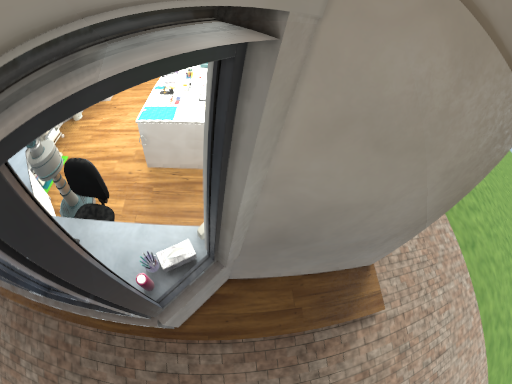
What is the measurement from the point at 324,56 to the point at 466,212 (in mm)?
6855

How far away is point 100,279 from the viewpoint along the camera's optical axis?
0.492 m

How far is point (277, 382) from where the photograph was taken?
166.3 cm

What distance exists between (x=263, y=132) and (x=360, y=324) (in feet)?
8.980

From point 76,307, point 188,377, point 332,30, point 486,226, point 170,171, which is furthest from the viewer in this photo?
point 486,226

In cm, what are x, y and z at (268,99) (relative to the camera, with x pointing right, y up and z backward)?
(3.0, 22.2, -49.1)

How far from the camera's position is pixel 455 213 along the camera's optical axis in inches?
154.43

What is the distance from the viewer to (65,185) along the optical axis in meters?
1.775

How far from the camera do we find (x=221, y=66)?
18.04 inches

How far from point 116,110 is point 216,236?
390.1cm

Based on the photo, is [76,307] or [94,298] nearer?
[94,298]

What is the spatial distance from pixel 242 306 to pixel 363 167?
5.933 ft

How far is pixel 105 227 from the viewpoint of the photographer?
1459mm

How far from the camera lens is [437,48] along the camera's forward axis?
0.414 metres

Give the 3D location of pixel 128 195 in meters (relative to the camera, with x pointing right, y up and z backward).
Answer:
(-1.648, -0.045, -2.495)

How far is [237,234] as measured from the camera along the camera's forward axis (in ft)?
3.656

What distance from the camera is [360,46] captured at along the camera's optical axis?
0.453 m

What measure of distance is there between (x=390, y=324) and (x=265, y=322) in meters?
1.811

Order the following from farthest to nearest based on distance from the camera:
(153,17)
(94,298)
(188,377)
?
1. (188,377)
2. (94,298)
3. (153,17)

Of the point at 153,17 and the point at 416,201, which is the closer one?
the point at 153,17

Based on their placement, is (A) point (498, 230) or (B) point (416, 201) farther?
(A) point (498, 230)

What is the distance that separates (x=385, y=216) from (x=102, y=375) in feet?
10.015

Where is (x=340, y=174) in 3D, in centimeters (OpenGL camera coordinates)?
(37.0, 7.7, -90.5)
